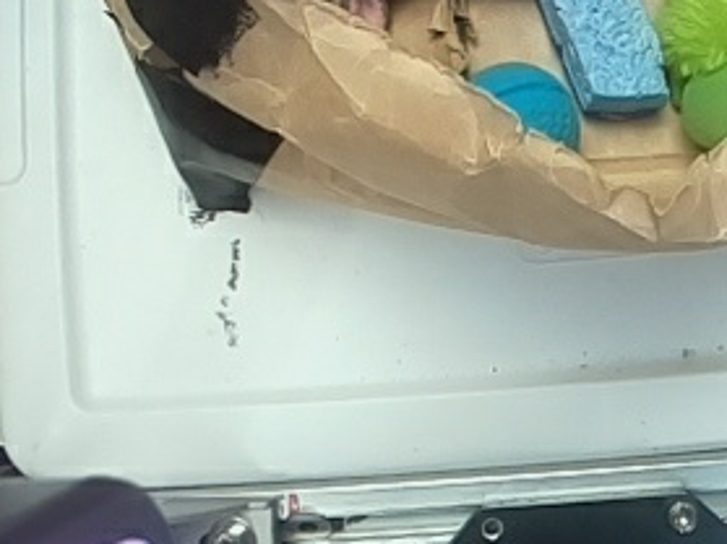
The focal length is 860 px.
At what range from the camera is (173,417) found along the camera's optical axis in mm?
300

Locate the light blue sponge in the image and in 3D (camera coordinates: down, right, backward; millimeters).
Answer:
(598,11), at (-81, 72, -258)

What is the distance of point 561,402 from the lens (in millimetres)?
278

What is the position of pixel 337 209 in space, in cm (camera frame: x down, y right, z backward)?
(-2.1, -0.9, -29.5)

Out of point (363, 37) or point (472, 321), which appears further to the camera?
point (472, 321)

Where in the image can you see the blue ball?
(525, 100)

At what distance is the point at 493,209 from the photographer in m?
0.176

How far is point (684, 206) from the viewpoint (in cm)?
16.1

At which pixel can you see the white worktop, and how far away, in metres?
[598, 324], 0.277 metres

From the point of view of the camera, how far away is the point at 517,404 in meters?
0.280

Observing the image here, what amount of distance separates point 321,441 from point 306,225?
0.072 meters

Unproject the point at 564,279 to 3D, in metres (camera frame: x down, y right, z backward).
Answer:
(0.003, 0.065, -0.280)

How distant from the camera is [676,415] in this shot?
0.889 feet

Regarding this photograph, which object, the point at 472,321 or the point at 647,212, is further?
the point at 472,321

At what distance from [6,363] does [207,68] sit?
173 millimetres

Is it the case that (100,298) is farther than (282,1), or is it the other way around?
(100,298)

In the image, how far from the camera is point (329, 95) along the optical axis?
176 millimetres

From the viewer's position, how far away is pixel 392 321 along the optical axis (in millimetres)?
289

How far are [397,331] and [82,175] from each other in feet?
0.407

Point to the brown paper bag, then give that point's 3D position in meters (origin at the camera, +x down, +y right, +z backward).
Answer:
[444,178], at (-0.019, 0.016, -0.174)
